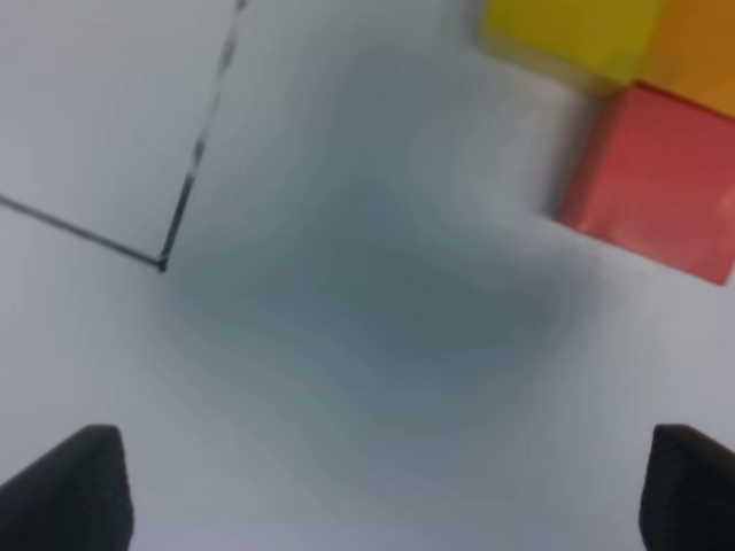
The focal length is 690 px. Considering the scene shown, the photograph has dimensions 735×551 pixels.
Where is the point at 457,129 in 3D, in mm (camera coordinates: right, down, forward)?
(26, -47, 218)

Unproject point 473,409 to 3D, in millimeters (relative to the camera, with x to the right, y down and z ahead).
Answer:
(34, 44, 235)

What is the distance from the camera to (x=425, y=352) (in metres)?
0.234

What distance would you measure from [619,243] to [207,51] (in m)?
0.141

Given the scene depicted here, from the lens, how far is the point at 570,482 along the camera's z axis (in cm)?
23.4

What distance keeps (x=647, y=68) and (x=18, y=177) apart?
204 mm

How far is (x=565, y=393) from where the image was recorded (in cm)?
22.9

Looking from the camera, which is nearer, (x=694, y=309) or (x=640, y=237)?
(x=640, y=237)

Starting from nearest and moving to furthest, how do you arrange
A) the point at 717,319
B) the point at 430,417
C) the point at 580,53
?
1. the point at 580,53
2. the point at 717,319
3. the point at 430,417

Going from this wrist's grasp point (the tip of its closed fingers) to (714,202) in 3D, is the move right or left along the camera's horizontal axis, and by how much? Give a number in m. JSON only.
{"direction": "right", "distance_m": 0.081}

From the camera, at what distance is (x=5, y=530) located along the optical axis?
89mm

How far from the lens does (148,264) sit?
243 millimetres

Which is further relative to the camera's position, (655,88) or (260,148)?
(260,148)

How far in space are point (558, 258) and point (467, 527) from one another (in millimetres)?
99

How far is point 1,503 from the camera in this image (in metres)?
0.095

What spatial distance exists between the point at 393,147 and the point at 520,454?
0.362 feet

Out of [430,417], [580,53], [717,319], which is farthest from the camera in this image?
[430,417]

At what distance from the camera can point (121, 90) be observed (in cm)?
23.3

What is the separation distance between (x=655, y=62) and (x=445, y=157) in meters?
0.071

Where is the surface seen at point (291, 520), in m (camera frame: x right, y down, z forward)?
(-0.030, 0.087, 0.253)

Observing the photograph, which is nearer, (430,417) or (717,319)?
(717,319)

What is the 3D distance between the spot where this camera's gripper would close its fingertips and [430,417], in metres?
0.116

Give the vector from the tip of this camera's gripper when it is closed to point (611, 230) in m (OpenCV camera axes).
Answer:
(0.057, -0.043, 0.055)

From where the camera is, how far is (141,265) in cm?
24.4

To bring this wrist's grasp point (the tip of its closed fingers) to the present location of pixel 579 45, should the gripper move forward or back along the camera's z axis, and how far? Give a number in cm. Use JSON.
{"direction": "forward", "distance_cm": 4.6}

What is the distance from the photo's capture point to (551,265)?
0.222 meters

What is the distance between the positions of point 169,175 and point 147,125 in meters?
0.017
